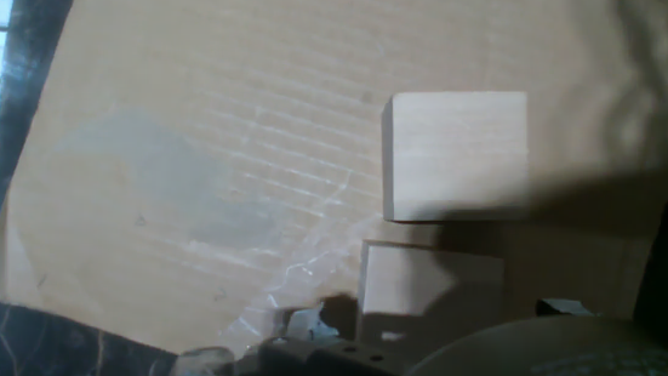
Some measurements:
Q: i need the depth for point (592, 52)
A: 10.1 inches
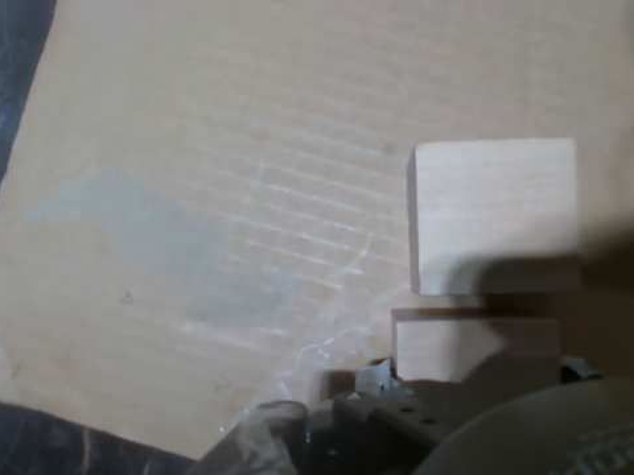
Q: i need the depth for point (474, 176)
A: 7.3 inches
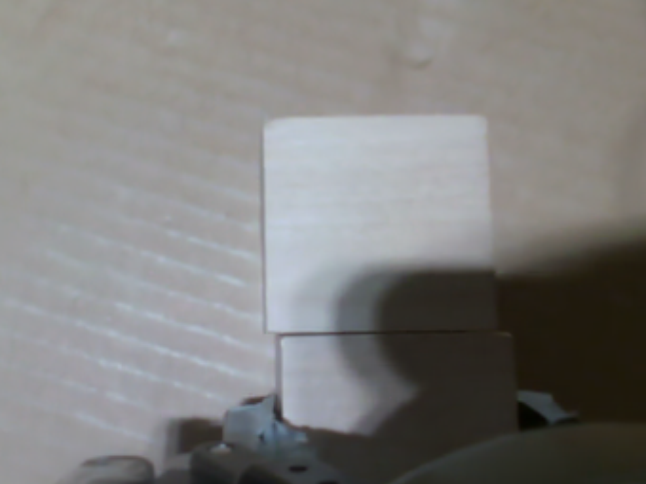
Q: i need the depth for point (6, 21)
A: 9.4 inches
